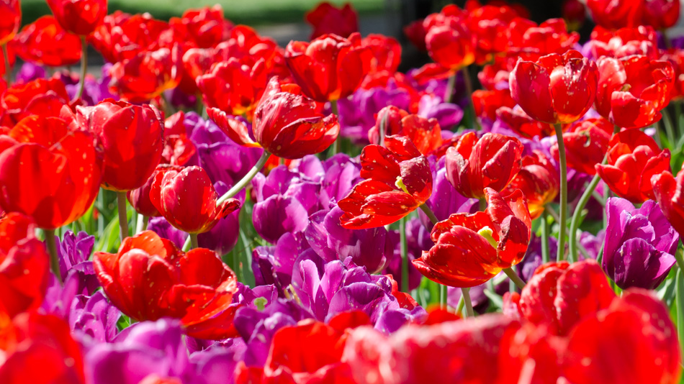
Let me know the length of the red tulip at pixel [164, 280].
about 7.4 centimeters
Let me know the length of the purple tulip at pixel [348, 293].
about 7.5 centimeters
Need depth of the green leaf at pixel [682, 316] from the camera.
about 96.2 centimeters
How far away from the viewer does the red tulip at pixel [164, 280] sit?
about 75.4 centimeters
